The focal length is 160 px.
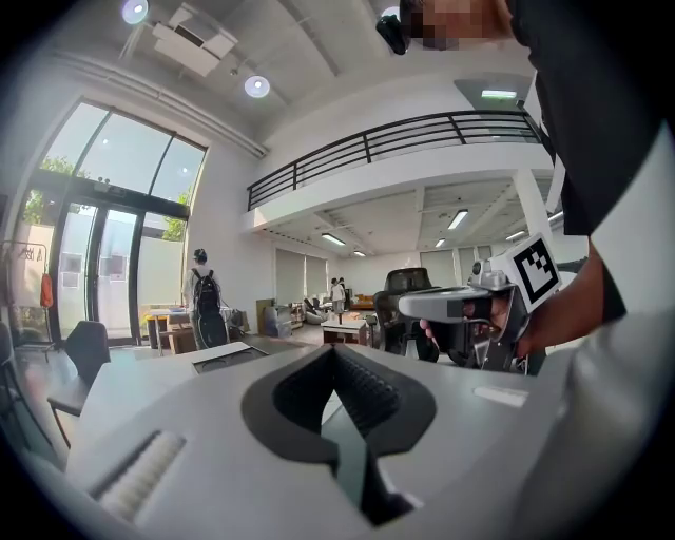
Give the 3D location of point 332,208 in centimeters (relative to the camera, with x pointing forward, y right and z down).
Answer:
(322.8, -2.2, -122.9)

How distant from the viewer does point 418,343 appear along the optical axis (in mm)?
1067

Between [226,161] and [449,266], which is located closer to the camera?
[226,161]

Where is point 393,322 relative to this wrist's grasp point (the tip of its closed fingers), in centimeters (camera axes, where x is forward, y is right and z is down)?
(101.6, 44.6, 36.6)

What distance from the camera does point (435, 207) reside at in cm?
313.4

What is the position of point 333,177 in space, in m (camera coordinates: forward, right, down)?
(2.438, 0.001, -1.476)

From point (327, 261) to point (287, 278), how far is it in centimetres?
239.0

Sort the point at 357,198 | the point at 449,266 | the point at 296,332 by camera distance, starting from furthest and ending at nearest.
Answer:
the point at 449,266
the point at 296,332
the point at 357,198

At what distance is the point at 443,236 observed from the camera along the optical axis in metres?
5.099

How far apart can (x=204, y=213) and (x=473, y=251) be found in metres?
9.246

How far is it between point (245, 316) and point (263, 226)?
86.67 inches

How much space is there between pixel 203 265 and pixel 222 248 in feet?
5.733

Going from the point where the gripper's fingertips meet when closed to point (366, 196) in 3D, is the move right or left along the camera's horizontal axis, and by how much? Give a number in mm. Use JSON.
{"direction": "right", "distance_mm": 509}

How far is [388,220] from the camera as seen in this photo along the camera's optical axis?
387.5cm

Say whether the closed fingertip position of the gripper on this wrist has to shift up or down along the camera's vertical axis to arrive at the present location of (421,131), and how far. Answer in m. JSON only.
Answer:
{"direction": "up", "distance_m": 2.384}

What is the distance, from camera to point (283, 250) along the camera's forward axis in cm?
516.1

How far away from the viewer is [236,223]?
3.593m

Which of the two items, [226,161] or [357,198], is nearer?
[357,198]

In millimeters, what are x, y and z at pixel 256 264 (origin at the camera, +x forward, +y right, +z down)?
(4094, -2092, -70)

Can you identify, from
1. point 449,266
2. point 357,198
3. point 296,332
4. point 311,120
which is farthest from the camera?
point 449,266

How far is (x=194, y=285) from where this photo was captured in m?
1.587

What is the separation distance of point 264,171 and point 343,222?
8.589 ft

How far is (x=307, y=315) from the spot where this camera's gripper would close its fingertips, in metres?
5.827

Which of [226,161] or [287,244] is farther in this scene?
[287,244]

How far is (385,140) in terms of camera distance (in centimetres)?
232.9

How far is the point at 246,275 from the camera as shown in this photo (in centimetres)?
378.5

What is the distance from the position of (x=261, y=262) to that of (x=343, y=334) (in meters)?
3.062
